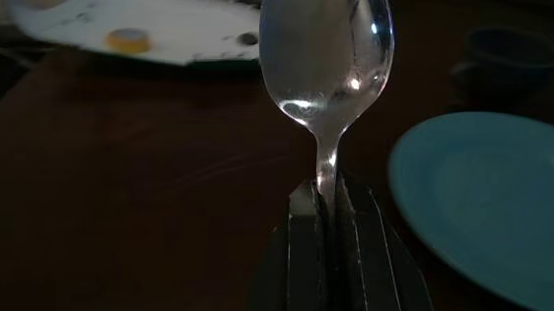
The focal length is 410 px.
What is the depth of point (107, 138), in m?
0.364
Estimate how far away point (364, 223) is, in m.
0.084
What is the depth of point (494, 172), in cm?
33.6
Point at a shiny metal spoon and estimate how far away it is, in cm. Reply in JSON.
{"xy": [326, 36], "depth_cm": 12.0}
